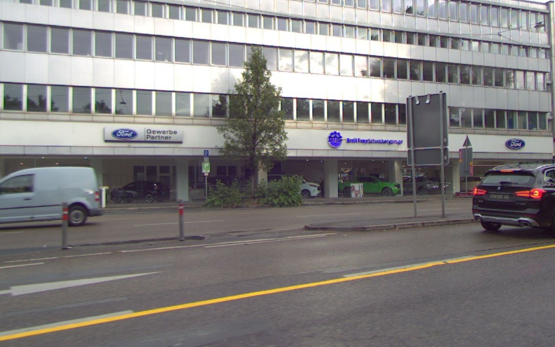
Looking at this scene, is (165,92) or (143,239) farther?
(165,92)

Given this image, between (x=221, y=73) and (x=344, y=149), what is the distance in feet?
34.8

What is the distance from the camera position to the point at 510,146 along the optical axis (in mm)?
39235

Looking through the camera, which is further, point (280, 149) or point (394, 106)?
point (394, 106)

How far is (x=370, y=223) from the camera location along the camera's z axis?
11.4m

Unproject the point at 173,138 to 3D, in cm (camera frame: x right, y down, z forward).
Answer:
(-683, -221, 2845)

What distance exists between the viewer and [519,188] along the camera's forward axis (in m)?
9.92

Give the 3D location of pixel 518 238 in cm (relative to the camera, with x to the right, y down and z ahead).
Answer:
(514, 133, 967)

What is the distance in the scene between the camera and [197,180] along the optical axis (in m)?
38.2

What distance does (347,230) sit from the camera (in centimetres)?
1081

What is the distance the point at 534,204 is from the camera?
9.63m

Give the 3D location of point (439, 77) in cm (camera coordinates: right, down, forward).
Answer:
(1338, -769, 3702)

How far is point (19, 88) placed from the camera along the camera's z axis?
25530 millimetres

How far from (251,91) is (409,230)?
57.6ft

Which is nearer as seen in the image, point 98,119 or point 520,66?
point 98,119

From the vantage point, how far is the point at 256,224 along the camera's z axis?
42.4 feet

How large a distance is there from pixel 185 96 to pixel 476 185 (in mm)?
23957

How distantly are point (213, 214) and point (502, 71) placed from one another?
33856 millimetres

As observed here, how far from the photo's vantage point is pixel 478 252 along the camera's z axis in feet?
25.8

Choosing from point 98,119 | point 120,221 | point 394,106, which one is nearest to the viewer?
point 120,221

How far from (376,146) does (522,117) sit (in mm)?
15606

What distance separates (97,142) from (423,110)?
66.9ft

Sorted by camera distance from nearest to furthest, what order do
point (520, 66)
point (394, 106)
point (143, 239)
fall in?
point (143, 239)
point (394, 106)
point (520, 66)
